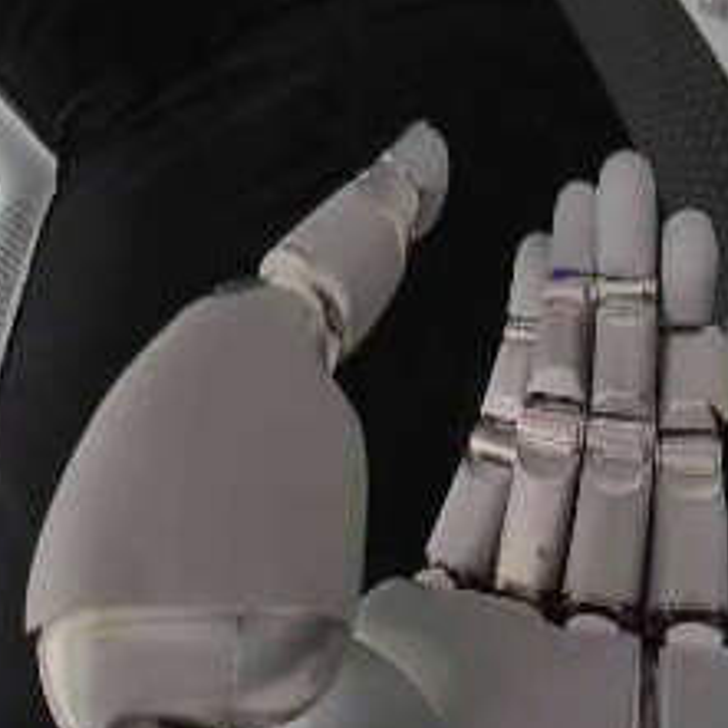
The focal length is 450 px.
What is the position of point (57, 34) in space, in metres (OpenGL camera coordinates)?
(-1.231, 1.001, -1.347)

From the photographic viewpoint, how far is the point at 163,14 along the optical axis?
4.613ft

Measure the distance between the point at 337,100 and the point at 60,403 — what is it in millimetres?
1097

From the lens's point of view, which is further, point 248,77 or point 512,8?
point 248,77

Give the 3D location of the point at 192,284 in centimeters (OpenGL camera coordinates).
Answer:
(-44.0, 15.8, -109.9)

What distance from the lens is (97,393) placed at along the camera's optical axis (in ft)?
3.78

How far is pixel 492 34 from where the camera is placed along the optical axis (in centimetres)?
97.8

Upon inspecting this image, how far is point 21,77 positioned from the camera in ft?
4.76

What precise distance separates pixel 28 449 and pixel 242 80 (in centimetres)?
119.5

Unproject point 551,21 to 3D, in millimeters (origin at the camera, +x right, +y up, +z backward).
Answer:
(456, 679, -915)

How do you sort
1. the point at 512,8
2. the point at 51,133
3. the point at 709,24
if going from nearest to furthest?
the point at 709,24 < the point at 512,8 < the point at 51,133

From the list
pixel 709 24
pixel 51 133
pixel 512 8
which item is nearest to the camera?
pixel 709 24

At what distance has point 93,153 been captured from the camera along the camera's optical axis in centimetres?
162.9

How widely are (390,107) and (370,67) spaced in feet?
0.51

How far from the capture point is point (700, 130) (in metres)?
0.22

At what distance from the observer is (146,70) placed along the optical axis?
5.139ft

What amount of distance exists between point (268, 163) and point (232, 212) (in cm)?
14.3

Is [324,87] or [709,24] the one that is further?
[324,87]

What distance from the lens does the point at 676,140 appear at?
256mm

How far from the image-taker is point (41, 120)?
5.428 feet

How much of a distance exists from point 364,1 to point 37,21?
127.8 cm

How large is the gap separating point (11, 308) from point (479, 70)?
1.83 metres
